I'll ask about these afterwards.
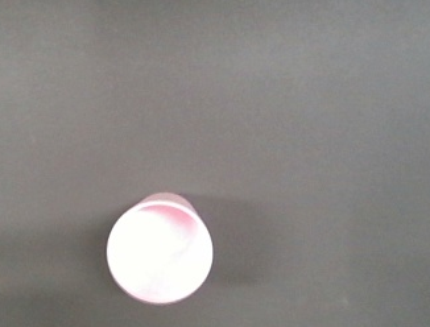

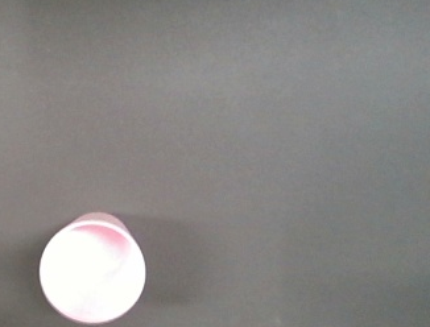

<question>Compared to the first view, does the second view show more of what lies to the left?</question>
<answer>no</answer>
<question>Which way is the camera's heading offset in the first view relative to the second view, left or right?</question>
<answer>left</answer>
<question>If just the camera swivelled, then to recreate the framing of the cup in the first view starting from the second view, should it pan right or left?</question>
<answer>left</answer>
